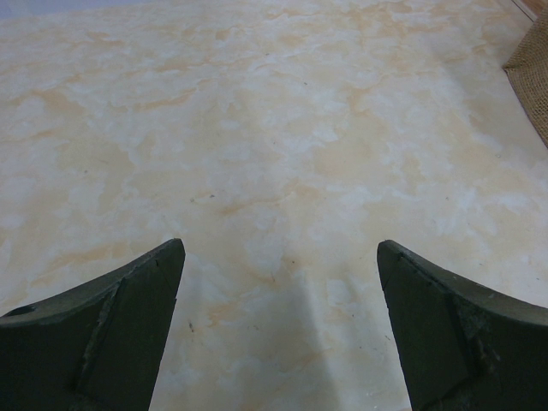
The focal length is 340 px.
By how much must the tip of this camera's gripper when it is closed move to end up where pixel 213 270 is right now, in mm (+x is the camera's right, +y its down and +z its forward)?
(-42, 21, 62)

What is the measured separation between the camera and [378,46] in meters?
0.333

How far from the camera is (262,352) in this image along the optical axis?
0.185m

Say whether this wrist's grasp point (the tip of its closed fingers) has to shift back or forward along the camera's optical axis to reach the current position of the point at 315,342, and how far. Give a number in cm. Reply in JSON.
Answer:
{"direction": "forward", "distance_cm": 3.8}

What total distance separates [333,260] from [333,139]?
0.104m

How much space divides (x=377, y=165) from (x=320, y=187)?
4.8 cm

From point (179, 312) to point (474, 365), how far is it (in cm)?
16.3

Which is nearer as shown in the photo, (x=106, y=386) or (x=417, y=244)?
(x=106, y=386)

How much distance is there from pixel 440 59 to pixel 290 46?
147 mm

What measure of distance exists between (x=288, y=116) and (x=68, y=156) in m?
0.181

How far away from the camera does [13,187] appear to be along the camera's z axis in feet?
0.818

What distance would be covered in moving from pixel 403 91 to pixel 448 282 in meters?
0.248

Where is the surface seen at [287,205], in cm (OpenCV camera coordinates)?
(0.6, -0.1, 23.6)

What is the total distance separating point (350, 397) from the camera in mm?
173

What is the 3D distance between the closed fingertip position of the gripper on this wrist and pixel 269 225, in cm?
7.9

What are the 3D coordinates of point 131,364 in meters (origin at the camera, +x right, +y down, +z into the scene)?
(-0.045, 0.049, 0.102)

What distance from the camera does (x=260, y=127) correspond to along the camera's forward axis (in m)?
0.277

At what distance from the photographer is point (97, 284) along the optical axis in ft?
0.320

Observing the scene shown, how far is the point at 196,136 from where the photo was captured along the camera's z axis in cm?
27.3

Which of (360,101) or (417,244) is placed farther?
(360,101)

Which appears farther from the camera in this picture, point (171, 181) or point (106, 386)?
point (171, 181)

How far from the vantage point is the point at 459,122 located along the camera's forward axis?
276mm

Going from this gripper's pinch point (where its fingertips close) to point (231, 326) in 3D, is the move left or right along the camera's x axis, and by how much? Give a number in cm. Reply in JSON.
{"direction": "left", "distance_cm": 2.8}

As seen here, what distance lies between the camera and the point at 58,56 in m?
0.337

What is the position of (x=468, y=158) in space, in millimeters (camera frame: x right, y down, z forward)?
(146, -36, 255)

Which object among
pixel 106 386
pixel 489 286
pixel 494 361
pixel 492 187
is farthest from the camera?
pixel 492 187

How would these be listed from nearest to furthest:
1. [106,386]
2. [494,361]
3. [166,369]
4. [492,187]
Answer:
[494,361]
[106,386]
[166,369]
[492,187]
